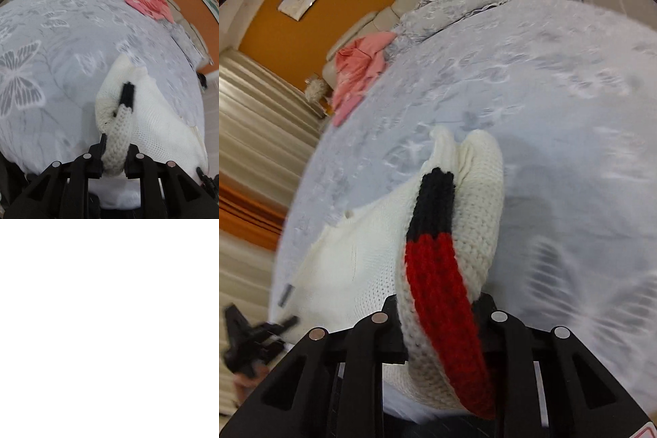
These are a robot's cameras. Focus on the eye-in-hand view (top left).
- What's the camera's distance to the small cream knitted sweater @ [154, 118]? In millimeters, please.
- about 220 mm
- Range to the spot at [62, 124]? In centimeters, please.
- about 15.2 cm
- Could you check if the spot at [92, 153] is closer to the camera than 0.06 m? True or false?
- false
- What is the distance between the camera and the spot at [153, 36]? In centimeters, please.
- about 48.4 cm
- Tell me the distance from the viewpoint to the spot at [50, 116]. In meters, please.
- about 0.144 m
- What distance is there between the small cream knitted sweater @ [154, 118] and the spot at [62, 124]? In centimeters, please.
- about 19.0 cm
